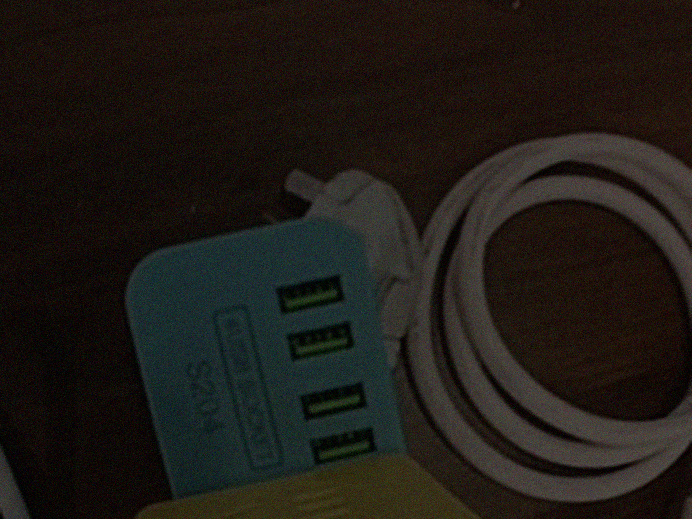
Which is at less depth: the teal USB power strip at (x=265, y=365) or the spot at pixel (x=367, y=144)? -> Going with the teal USB power strip at (x=265, y=365).
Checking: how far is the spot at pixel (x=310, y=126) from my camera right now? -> That's 22.2 cm.
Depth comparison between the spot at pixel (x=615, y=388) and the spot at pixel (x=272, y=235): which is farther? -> The spot at pixel (x=615, y=388), by depth.
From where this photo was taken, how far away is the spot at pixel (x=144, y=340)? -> Roughly 14.9 cm from the viewpoint.
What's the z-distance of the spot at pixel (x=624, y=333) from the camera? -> Approximately 21.7 cm.
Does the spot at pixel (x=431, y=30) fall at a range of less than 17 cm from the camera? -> no
